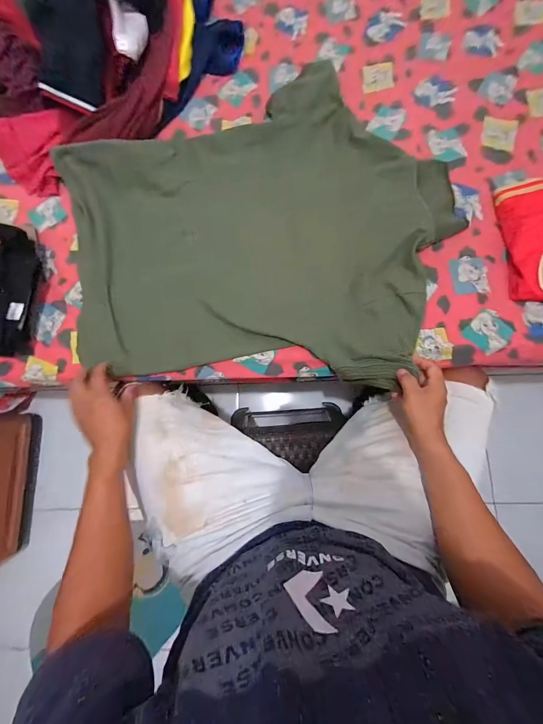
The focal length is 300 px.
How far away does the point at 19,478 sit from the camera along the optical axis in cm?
90.5

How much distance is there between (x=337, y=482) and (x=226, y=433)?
7.87 inches

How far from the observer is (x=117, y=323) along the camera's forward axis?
0.545m

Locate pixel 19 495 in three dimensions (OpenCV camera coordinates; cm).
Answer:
(-75.8, 39.7, 90.4)

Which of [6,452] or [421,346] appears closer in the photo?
[421,346]

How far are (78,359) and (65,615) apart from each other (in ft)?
1.244

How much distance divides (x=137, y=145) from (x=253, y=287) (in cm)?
34.7

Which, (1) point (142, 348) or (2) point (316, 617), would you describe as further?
(1) point (142, 348)

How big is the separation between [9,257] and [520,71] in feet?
3.361

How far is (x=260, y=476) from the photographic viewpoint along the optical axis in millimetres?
491

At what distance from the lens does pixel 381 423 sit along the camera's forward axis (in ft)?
1.778

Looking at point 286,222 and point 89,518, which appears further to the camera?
point 286,222

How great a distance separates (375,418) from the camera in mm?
556

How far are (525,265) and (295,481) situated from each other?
1.718 feet

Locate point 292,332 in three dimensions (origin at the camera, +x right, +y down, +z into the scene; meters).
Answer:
(0.038, -0.055, 0.554)

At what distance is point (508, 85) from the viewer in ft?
1.843

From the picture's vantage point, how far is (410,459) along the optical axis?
481 mm

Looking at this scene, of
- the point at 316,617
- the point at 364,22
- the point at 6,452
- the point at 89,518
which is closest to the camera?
the point at 316,617

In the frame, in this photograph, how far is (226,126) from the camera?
608 millimetres

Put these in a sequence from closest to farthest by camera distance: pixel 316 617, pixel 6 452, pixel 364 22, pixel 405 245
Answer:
pixel 316 617 < pixel 405 245 < pixel 364 22 < pixel 6 452

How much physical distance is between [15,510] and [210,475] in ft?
2.666

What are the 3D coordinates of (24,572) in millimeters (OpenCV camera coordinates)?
(-826, 698, 1015)

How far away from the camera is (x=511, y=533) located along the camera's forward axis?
3.451ft
